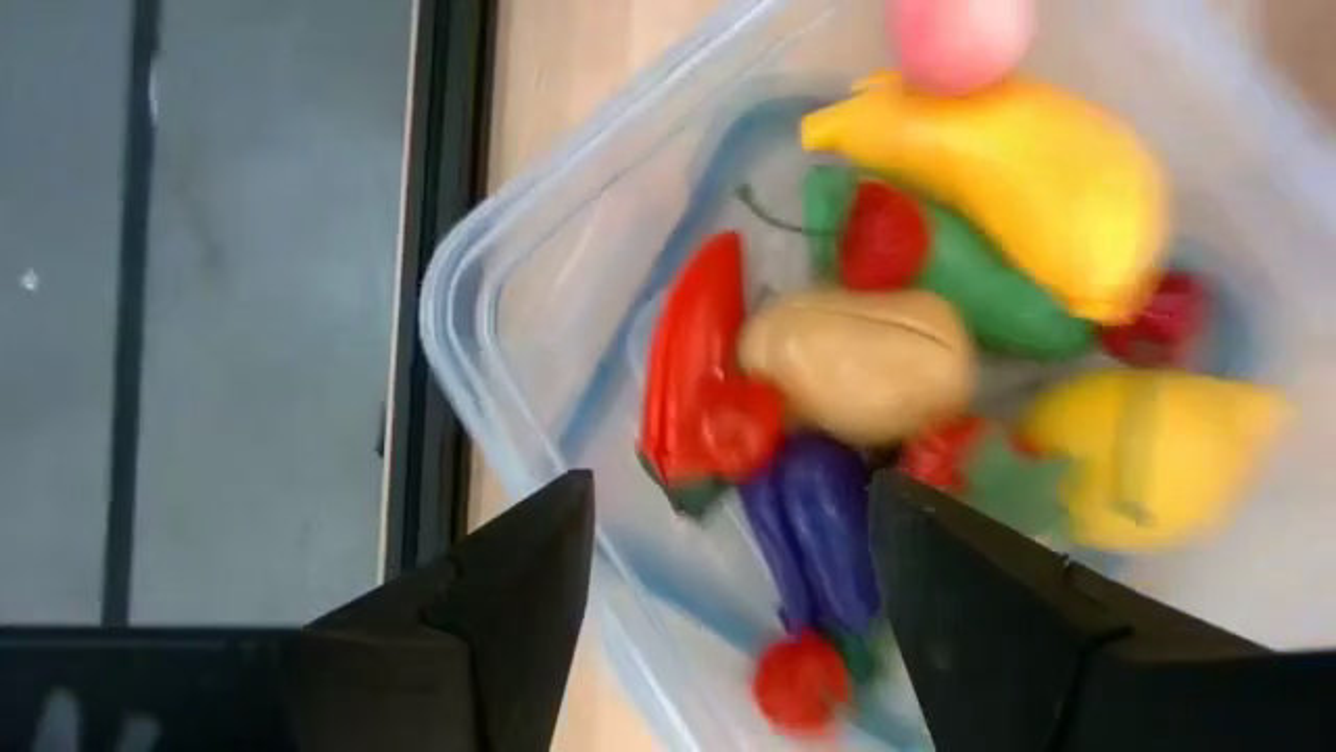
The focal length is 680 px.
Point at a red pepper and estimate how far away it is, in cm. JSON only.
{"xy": [700, 366], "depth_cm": 17.5}
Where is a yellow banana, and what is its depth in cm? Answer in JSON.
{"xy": [1023, 168], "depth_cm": 14.8}
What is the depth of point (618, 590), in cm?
21.6
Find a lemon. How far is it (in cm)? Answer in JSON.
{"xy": [1149, 450], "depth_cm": 13.9}
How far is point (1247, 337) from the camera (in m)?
0.18
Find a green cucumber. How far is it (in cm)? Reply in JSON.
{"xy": [982, 283], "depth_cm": 15.8}
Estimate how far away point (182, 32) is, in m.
1.33
